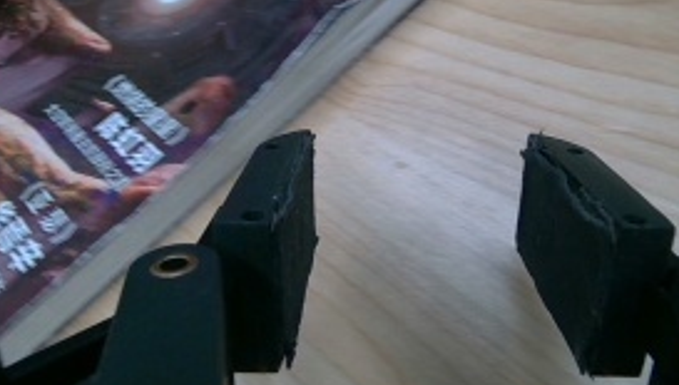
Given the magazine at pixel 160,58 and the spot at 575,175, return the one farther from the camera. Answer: magazine at pixel 160,58
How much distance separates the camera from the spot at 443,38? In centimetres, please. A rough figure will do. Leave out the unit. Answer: 15
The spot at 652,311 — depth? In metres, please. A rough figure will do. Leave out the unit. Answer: 0.07
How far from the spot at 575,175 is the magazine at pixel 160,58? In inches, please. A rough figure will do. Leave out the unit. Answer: 5
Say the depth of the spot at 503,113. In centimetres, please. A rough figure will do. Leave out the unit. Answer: 13
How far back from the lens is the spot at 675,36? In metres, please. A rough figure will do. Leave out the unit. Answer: 0.13
